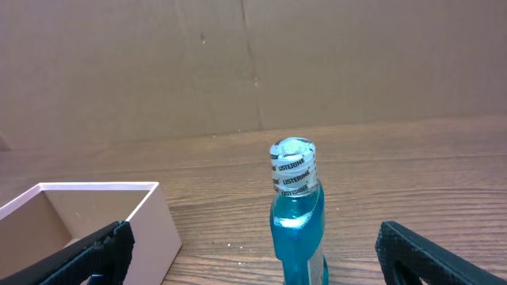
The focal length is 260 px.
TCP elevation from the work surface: 18.5 cm.
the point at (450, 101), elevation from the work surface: 3.2 cm.
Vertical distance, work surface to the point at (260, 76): 13.4 cm.
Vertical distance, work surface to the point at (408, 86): 7.6 cm.
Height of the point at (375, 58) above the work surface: 14.2 cm.
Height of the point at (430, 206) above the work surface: 0.0 cm.
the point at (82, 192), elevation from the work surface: 8.8 cm.
